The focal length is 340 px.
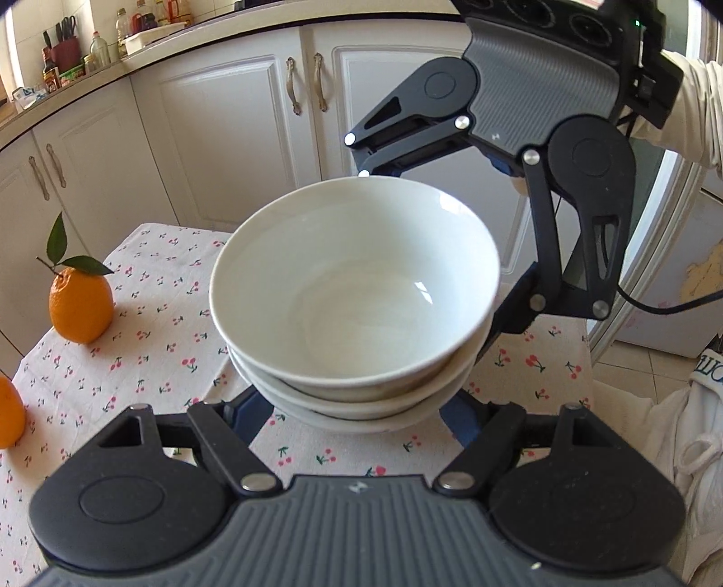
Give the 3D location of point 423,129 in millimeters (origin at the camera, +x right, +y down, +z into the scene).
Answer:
(34, -90, 156)

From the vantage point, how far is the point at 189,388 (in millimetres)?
238

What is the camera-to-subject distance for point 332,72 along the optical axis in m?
0.601

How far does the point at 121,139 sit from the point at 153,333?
915 mm

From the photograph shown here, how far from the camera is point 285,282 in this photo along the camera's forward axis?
150 millimetres

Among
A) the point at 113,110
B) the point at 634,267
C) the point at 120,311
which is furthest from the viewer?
the point at 113,110

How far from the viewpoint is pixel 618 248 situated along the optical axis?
0.099 m

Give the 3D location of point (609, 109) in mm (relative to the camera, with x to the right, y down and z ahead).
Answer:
(104, -80, 92)

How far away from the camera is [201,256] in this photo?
0.354 meters

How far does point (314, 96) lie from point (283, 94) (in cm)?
7.8

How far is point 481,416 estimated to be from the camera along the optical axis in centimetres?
10.4

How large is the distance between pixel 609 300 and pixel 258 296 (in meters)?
0.142

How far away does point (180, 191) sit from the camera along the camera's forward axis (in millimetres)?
1015

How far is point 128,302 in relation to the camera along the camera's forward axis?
312 millimetres

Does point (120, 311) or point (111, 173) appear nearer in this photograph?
point (120, 311)

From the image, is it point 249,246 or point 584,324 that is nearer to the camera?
point 249,246

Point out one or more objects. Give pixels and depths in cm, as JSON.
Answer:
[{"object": "cherry-print tablecloth", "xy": [149, 316], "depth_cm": 29.5}]

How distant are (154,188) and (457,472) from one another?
1250 mm
